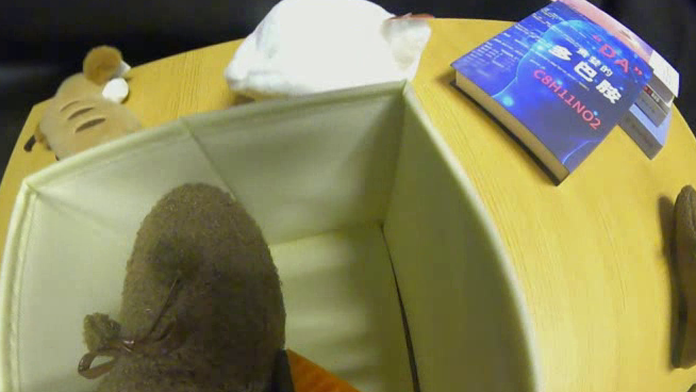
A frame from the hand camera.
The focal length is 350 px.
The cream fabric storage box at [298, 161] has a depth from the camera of 18 cm.
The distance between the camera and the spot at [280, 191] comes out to 20 cm.
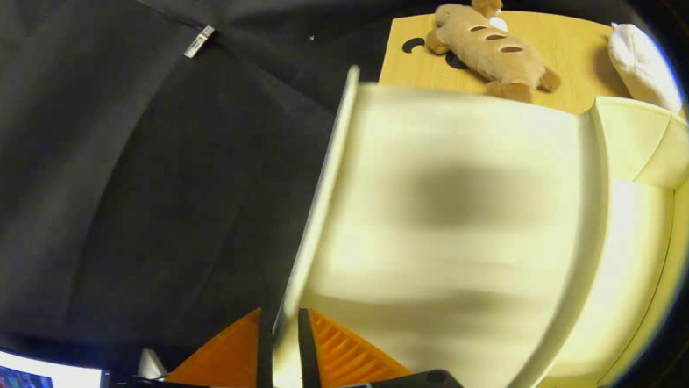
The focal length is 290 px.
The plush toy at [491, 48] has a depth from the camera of 31 cm.
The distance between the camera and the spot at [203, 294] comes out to 64 cm.
